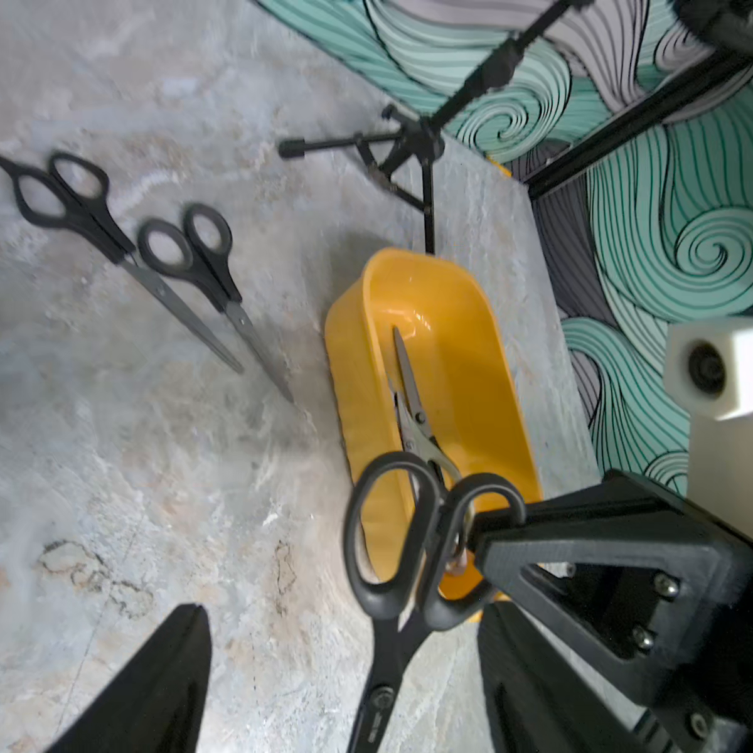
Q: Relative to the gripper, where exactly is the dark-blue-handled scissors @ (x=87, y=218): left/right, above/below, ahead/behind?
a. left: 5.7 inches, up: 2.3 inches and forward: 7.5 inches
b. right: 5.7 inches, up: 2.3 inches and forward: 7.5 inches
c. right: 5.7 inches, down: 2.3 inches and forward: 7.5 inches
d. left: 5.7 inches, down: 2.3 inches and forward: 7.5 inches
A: a. left: 5.7 inches, up: 2.3 inches and forward: 7.5 inches
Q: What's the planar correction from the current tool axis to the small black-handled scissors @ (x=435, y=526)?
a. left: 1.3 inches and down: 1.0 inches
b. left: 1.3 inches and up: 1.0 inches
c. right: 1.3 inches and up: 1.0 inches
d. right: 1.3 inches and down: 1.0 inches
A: d. right: 1.3 inches and down: 1.0 inches
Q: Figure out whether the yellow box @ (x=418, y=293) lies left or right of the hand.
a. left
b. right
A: b. right
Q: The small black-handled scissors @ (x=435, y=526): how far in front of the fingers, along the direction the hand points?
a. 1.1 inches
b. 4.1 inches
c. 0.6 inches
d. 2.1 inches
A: d. 2.1 inches
